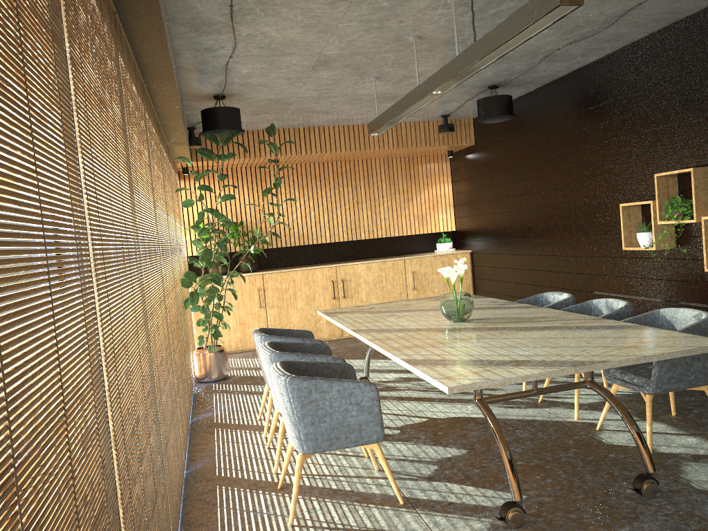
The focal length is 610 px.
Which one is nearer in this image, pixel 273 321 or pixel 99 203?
pixel 99 203

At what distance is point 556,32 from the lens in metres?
5.85

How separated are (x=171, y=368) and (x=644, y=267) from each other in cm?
499

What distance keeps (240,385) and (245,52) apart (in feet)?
13.3

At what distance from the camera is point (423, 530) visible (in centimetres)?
360

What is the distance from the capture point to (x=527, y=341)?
418 cm

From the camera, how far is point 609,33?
19.8 ft

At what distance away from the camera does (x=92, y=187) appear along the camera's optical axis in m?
2.08

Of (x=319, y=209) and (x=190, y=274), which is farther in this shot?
(x=319, y=209)

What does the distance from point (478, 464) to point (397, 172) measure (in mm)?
7426

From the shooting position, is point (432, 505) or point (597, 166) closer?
point (432, 505)

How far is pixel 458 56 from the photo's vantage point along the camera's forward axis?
14.9 feet

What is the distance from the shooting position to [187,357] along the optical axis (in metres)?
6.94

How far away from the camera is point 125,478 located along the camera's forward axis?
2.13 m

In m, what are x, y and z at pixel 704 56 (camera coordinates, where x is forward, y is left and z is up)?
(5.56, -3.17, 1.89)

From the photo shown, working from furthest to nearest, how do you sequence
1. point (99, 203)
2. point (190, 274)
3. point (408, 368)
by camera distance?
1. point (190, 274)
2. point (408, 368)
3. point (99, 203)

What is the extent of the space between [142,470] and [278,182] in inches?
225

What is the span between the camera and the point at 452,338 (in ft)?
15.0

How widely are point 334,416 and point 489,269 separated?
6903 mm

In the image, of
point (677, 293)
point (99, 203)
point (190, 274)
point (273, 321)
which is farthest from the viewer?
point (273, 321)

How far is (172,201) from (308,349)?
121 inches

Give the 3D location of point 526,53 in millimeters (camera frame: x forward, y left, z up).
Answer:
(6490, -1826, 2243)

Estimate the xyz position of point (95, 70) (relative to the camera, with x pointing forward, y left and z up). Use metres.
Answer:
(2.41, 1.02, 0.77)
